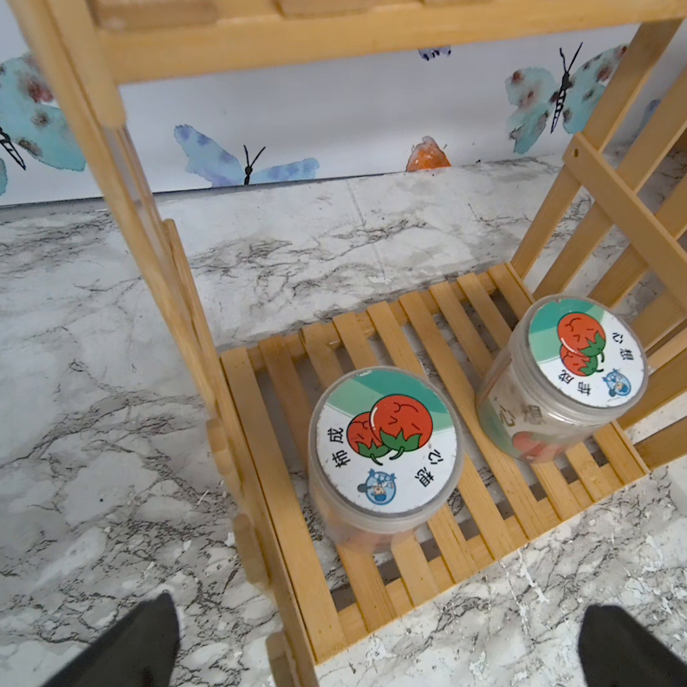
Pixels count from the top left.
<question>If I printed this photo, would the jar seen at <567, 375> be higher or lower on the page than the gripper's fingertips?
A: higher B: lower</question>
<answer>A</answer>
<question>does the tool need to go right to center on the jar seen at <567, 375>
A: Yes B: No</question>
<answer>A</answer>
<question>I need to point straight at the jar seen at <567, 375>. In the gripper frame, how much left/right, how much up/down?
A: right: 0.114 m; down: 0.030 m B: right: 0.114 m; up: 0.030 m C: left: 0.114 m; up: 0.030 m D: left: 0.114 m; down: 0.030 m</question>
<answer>A</answer>
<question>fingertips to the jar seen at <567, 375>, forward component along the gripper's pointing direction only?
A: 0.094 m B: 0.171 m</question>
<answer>B</answer>
